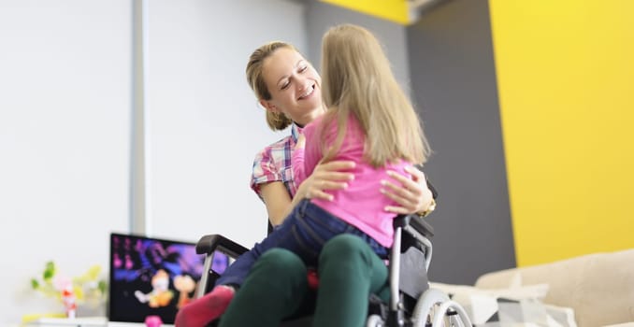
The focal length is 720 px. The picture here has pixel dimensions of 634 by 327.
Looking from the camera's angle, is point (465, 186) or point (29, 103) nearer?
point (29, 103)

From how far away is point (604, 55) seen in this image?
141 inches

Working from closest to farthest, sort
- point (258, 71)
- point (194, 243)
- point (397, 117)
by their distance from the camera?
point (397, 117) → point (258, 71) → point (194, 243)

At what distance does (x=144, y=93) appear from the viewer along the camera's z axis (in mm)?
3834

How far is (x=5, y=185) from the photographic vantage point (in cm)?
336

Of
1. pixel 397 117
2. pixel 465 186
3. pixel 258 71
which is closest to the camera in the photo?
pixel 397 117

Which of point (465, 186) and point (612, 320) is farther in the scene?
point (465, 186)

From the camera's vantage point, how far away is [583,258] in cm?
312

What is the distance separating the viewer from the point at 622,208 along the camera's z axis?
11.2 ft

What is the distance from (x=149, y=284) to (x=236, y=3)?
77.5 inches

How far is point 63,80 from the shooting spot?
3.65 metres

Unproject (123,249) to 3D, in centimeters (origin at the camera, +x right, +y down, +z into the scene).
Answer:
(-85, 38, 316)

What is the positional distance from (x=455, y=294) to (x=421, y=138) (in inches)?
64.9

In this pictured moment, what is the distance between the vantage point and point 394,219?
1450 millimetres

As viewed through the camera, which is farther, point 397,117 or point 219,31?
point 219,31

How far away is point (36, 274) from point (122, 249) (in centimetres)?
52

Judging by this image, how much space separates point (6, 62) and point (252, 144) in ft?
4.62

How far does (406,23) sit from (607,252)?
7.03ft

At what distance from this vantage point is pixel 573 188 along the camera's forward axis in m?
3.64

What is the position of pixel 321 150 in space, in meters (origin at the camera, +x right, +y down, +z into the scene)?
(0.01, -0.03, 1.54)

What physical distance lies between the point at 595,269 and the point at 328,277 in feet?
6.92

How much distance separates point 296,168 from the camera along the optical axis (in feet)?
5.31

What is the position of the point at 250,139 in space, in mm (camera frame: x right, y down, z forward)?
(-395, -141, 4230)
